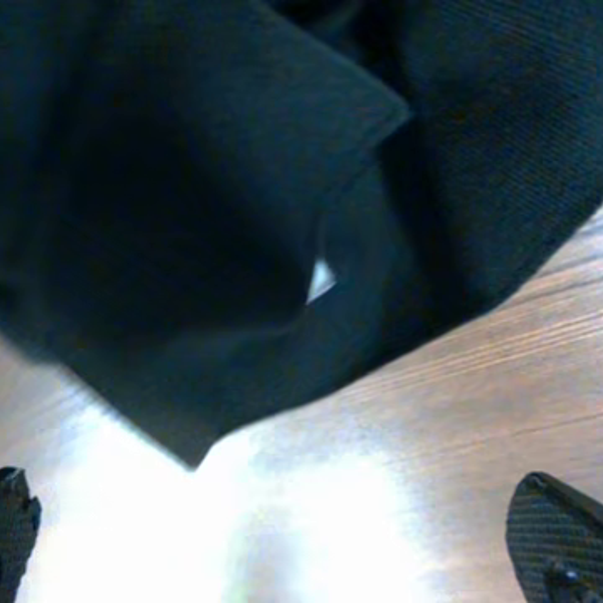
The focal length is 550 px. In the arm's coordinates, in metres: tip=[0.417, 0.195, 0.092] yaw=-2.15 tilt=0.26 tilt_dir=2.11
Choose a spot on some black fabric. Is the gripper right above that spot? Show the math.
Black fabric: pixel (119, 158)
Spot straight below the gripper: (308, 223)
Error right in the image ~ -0.059 m
Error up in the image ~ 0.016 m
Image right, in the arm's axes = (cos(yaw), sin(yaw)) = (cos(-2.15), sin(-2.15)) = (-0.547, -0.837)
Image up, in the arm's axes = (-sin(yaw), cos(yaw)) = (0.837, -0.547)
Move = error right * image right + error up * image up = -0.059 * (-0.547, -0.837) + 0.016 * (0.837, -0.547) = (0.046, 0.041) m
Target = tip + move = (0.417, 0.195) + (0.046, 0.041) = (0.463, 0.236) m
Distance to move = sqrt(0.046**2 + 0.041**2) = 0.062 m
Lined up (within 0.02 m)? 0.062 >= 0.02, so no
